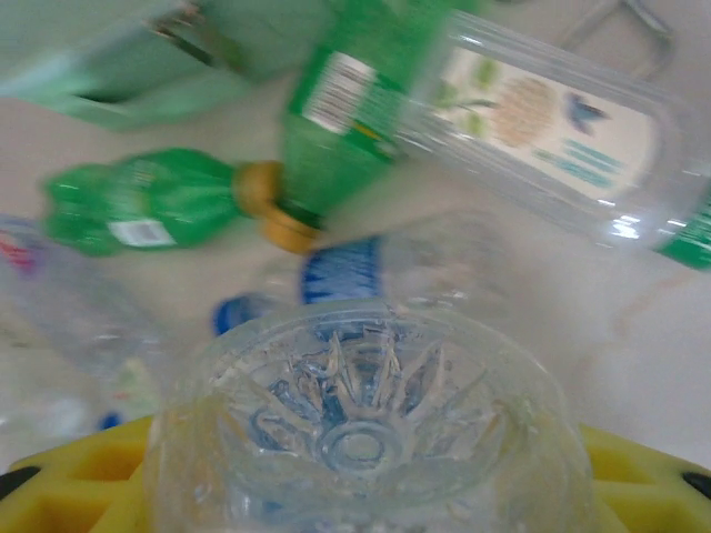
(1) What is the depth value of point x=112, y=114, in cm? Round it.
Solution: 29 centimeters
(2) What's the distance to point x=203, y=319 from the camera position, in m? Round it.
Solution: 0.29 meters
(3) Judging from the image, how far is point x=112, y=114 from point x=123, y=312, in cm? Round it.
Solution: 13 centimeters
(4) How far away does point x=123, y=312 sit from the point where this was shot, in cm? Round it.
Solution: 28 centimeters
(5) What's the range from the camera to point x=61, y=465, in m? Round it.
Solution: 0.06 meters
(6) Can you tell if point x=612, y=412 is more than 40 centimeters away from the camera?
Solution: no
